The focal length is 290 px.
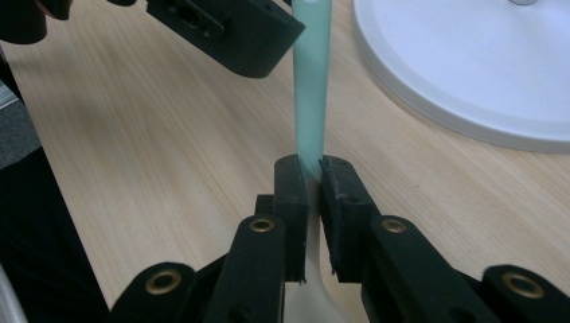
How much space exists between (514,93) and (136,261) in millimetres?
221

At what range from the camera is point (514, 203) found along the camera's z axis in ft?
0.48

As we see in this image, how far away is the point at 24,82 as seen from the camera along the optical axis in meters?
0.21

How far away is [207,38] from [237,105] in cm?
10.1

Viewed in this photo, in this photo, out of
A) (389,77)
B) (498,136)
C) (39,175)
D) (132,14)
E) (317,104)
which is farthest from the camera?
(39,175)

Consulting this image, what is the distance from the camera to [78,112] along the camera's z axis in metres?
0.20

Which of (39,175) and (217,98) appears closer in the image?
(217,98)

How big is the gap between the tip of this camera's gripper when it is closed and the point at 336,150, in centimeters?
5.9

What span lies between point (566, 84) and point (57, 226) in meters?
0.36

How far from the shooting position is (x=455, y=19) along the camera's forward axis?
0.18 metres

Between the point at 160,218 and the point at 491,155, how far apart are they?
0.600 feet

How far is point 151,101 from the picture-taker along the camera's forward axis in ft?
0.63

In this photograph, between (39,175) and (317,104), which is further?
(39,175)

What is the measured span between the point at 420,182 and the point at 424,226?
2.3 cm

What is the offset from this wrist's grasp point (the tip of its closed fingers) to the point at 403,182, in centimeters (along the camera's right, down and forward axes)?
(5.5, 0.5, 4.3)

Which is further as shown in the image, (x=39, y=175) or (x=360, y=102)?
(x=39, y=175)

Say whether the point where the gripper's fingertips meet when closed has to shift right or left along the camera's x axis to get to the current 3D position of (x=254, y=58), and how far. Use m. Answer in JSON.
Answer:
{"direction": "left", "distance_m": 0.018}

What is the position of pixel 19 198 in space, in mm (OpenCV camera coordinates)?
(-232, 33, 254)

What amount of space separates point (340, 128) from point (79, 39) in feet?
0.69

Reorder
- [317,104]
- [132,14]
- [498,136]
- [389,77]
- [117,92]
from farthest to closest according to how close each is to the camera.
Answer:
1. [132,14]
2. [117,92]
3. [389,77]
4. [498,136]
5. [317,104]

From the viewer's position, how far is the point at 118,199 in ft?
0.55

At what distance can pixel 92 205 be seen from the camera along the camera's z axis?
168 mm

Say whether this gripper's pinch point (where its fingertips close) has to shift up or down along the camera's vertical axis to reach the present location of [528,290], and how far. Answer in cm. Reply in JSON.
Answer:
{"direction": "down", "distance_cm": 1.7}

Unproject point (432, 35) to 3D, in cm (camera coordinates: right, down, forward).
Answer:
(9.1, -7.7, 17.8)

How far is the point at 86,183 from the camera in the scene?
0.571ft

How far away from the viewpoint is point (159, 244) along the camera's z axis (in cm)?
15.5

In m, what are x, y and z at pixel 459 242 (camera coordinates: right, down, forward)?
(0.085, 0.040, 0.141)
